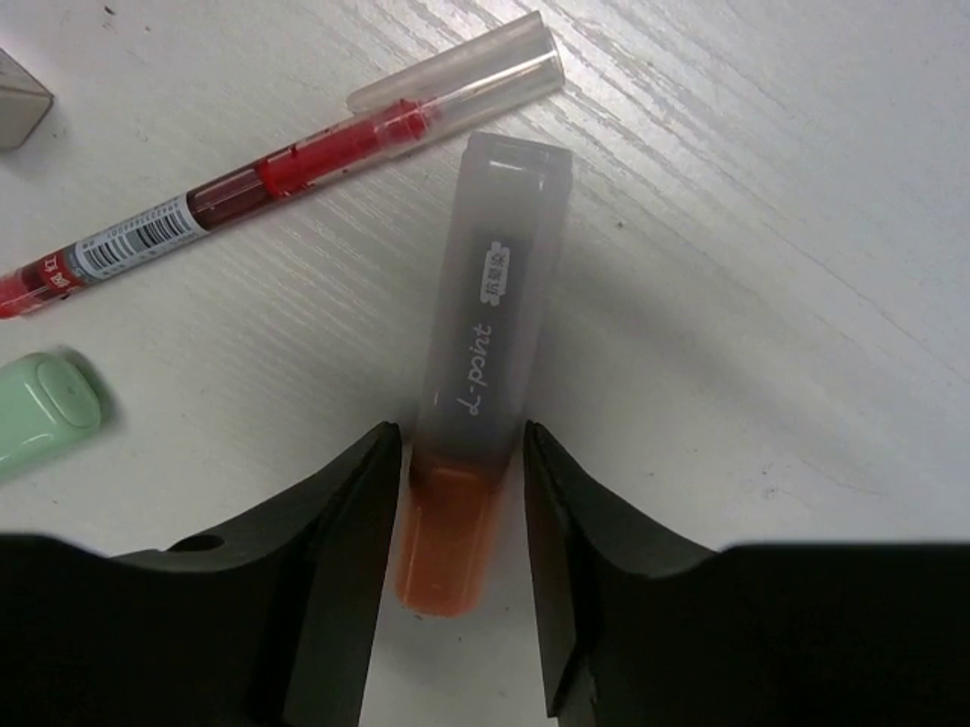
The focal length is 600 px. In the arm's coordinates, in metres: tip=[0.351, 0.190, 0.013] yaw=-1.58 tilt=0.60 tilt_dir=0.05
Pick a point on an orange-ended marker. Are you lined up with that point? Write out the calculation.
Orange-ended marker: at (478, 349)
Spot straight below the gripper: (460, 438)
Error right in the picture ≈ 0.005 m
Error up in the picture ≈ 0.026 m
Picture right, in the arm's axes = (cos(yaw), sin(yaw)) = (cos(-1.58), sin(-1.58)) = (-0.009, -1.000)
Picture up, in the arm's axes = (-sin(yaw), cos(yaw)) = (1.000, -0.009)
Move = error right · picture right + error up · picture up = 0.005 · (-0.009, -1.000) + 0.026 · (1.000, -0.009) = (0.026, -0.005) m
New position = tip + move = (0.351, 0.190) + (0.026, -0.005) = (0.377, 0.185) m
Length of the move = √(0.026² + (-0.005)²) = 0.026 m
Lined up (within 0.02 m)? 0.026 ≥ 0.02, so no
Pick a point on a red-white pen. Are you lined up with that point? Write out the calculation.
Red-white pen: at (288, 167)
Spot straight below the gripper: (460, 438)
Error right in the picture ≈ -0.036 m
Error up in the picture ≈ 0.065 m
Picture right, in the arm's axes = (cos(yaw), sin(yaw)) = (cos(-1.58), sin(-1.58)) = (-0.009, -1.000)
Picture up, in the arm's axes = (-sin(yaw), cos(yaw)) = (1.000, -0.009)
Move = error right · picture right + error up · picture up = -0.036 · (-0.009, -1.000) + 0.065 · (1.000, -0.009) = (0.065, 0.035) m
New position = tip + move = (0.351, 0.190) + (0.065, 0.035) = (0.416, 0.225) m
Length of the move = √(0.065² + 0.035²) = 0.074 m
Lined up (within 0.02 m)? 0.074 ≥ 0.02, so no
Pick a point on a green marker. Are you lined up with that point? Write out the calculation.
Green marker: at (46, 406)
Spot straight below the gripper: (460, 438)
Error right in the picture ≈ -0.094 m
Error up in the picture ≈ 0.012 m
Picture right, in the arm's axes = (cos(yaw), sin(yaw)) = (cos(-1.58), sin(-1.58)) = (-0.009, -1.000)
Picture up, in the arm's axes = (-sin(yaw), cos(yaw)) = (1.000, -0.009)
Move = error right · picture right + error up · picture up = -0.094 · (-0.009, -1.000) + 0.012 · (1.000, -0.009) = (0.013, 0.094) m
New position = tip + move = (0.351, 0.190) + (0.013, 0.094) = (0.364, 0.284) m
Length of the move = √(0.013² + 0.094²) = 0.095 m
Lined up (within 0.02 m)? 0.095 ≥ 0.02, so no
